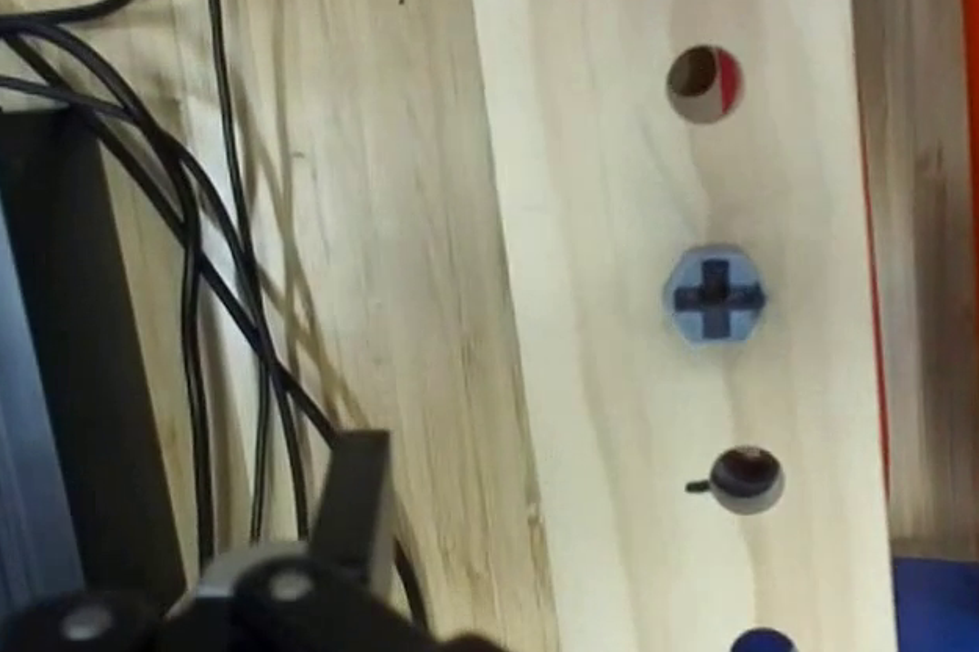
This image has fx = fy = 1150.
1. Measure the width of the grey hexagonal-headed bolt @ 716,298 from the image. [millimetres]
19 millimetres
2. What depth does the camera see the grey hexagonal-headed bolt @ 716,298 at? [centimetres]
22.1 centimetres
